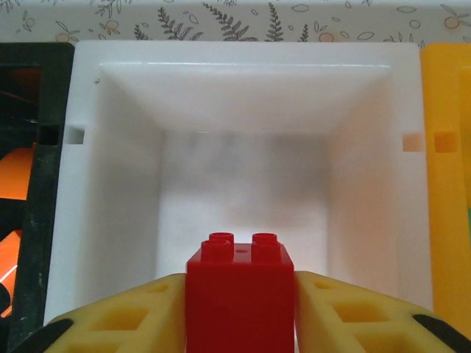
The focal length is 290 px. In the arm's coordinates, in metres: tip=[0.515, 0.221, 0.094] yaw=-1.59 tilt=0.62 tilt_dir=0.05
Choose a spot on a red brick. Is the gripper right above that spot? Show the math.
Red brick: at (239, 290)
Where the gripper would land: (241, 285)
Error right in the image ≈ 0.000 m
Error up in the image ≈ 0.001 m
Image right, in the arm's axes = (cos(yaw), sin(yaw)) = (cos(-1.59), sin(-1.59)) = (-0.019, -1.000)
Image up, in the arm's axes = (-sin(yaw), cos(yaw)) = (1.000, -0.019)
Move = error right × image right + error up × image up = 0.000 × (-0.019, -1.000) + 0.001 × (1.000, -0.019) = (0.001, 0.000) m
Target = tip + move = (0.515, 0.221) + (0.001, 0.000) = (0.516, 0.221) m
Length of the move = √(0.001² + 0.000²) = 0.001 m
Lined up (within 0.02 m)? 0.001 < 0.02, so yes
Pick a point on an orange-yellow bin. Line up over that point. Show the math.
Orange-yellow bin: at (445, 184)
Where the gripper would land: (241, 285)
Error right in the image ≈ 0.064 m
Error up in the image ≈ 0.030 m
Image right, in the arm's axes = (cos(yaw), sin(yaw)) = (cos(-1.59), sin(-1.59)) = (-0.019, -1.000)
Image up, in the arm's axes = (-sin(yaw), cos(yaw)) = (1.000, -0.019)
Move = error right × image right + error up × image up = 0.064 × (-0.019, -1.000) + 0.030 × (1.000, -0.019) = (0.029, -0.065) m
Target = tip + move = (0.515, 0.221) + (0.029, -0.065) = (0.544, 0.156) m
Length of the move = √(0.029² + (-0.065)²) = 0.071 m
Lined up to begin with (within 0.02 m)? 0.071 ≥ 0.02, so no
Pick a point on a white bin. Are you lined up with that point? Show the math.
White bin: at (118, 162)
Where the gripper would land: (241, 285)
Error right in the image ≈ -0.050 m
Error up in the image ≈ 0.046 m
Image right, in the arm's axes = (cos(yaw), sin(yaw)) = (cos(-1.59), sin(-1.59)) = (-0.019, -1.000)
Image up, in the arm's axes = (-sin(yaw), cos(yaw)) = (1.000, -0.019)
Move = error right × image right + error up × image up = -0.050 × (-0.019, -1.000) + 0.046 × (1.000, -0.019) = (0.047, 0.049) m
Target = tip + move = (0.515, 0.221) + (0.047, 0.049) = (0.562, 0.270) m
Length of the move = √(0.047² + 0.049²) = 0.068 m
Lined up (within 0.02 m)? 0.068 ≥ 0.02, so no
